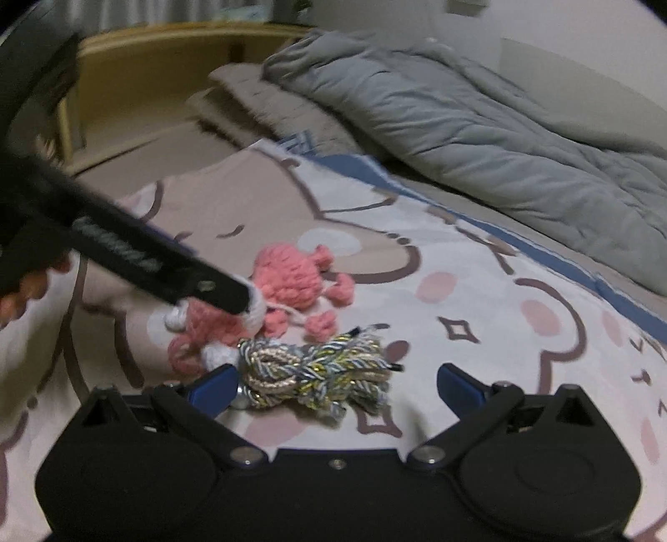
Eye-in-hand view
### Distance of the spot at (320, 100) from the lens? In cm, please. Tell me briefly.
Looking through the camera, the spot at (320, 100) is about 50.9 cm away.

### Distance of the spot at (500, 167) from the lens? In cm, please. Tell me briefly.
Looking through the camera, the spot at (500, 167) is about 43.5 cm away.

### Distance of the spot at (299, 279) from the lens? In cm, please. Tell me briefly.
Looking through the camera, the spot at (299, 279) is about 21.9 cm away.

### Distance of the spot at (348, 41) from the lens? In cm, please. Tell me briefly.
Looking through the camera, the spot at (348, 41) is about 46.5 cm away.

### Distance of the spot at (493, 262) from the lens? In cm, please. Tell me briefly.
Looking through the camera, the spot at (493, 262) is about 29.0 cm away.

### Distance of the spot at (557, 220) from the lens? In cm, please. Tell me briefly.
Looking through the camera, the spot at (557, 220) is about 40.5 cm away.

